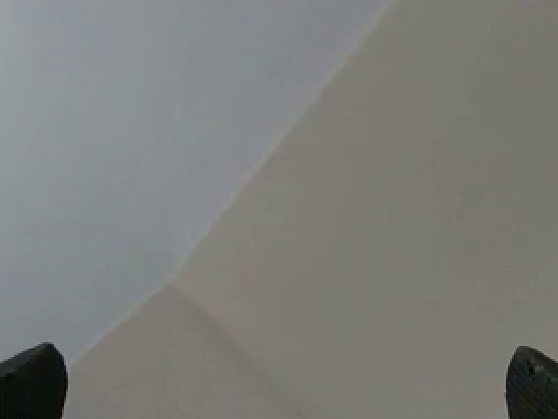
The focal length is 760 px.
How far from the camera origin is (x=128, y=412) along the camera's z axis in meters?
1.025

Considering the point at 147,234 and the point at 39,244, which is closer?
the point at 147,234

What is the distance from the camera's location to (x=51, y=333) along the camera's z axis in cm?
145.0

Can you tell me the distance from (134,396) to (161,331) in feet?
0.376

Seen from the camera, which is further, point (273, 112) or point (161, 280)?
point (161, 280)

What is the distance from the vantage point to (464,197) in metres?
0.818

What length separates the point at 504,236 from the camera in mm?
814

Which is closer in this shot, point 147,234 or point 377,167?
point 377,167

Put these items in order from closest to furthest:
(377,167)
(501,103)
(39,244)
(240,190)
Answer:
(501,103) < (377,167) < (240,190) < (39,244)

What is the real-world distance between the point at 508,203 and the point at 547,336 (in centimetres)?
18.3

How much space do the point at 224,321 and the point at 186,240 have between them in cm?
13.5

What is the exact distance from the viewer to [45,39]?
110.1 cm

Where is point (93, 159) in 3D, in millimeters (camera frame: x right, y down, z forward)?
(-277, -74, 1160)

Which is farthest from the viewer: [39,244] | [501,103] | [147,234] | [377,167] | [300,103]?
[39,244]

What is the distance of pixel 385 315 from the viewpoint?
96.4 centimetres

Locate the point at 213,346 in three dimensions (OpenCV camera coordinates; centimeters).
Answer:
(-9.9, 20.9, 114.9)

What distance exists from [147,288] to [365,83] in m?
0.578

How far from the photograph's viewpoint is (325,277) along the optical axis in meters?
0.986

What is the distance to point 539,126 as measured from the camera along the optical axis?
736 millimetres

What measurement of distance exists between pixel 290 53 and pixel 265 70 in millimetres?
45

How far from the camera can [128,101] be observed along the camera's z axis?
3.503 feet

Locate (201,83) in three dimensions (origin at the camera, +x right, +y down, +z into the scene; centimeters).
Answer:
(-9.7, -15.8, 98.7)

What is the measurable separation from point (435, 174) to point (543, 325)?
8.43 inches
